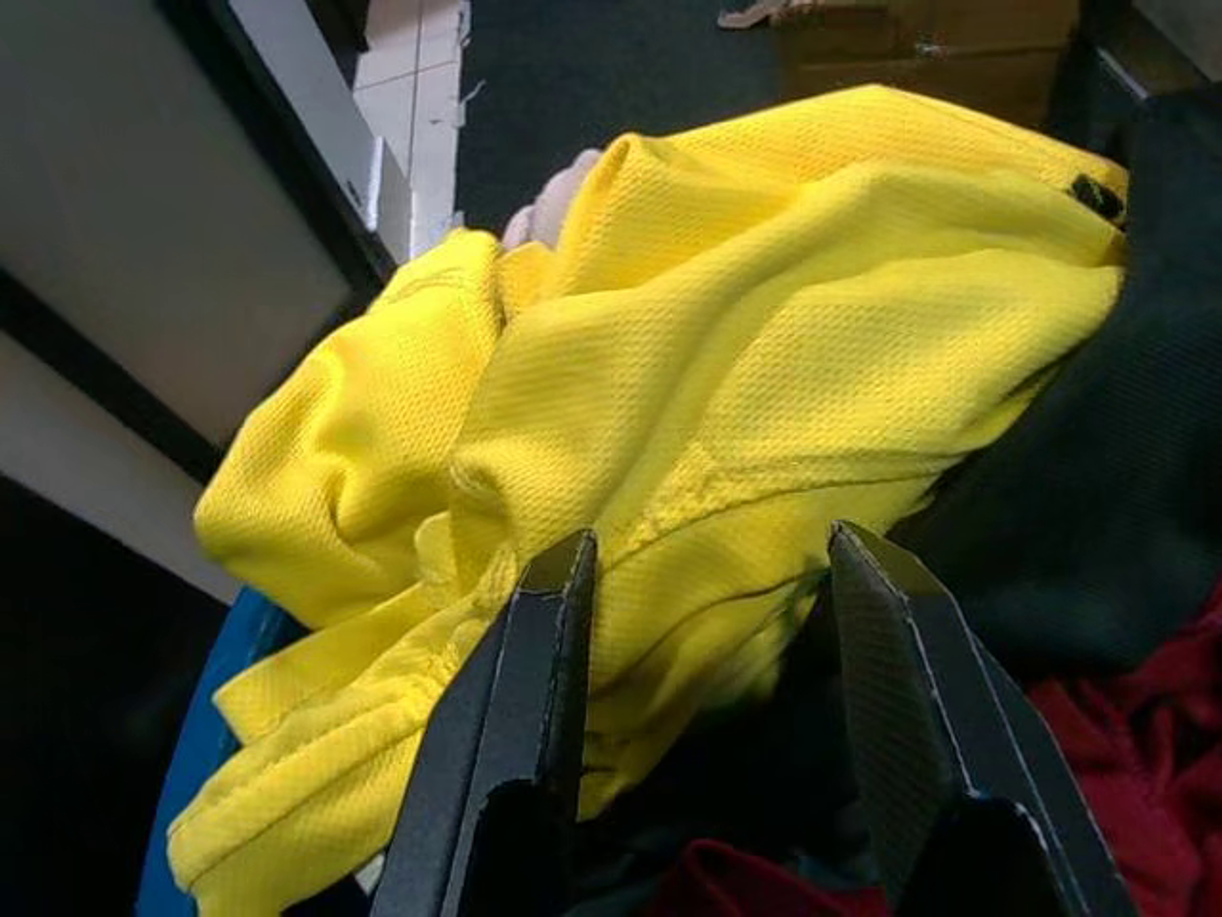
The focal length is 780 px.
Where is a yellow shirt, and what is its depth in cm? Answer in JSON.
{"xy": [766, 363], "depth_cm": 12.0}
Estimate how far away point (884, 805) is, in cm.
8.3
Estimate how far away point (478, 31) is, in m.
1.269
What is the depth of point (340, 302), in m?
0.934
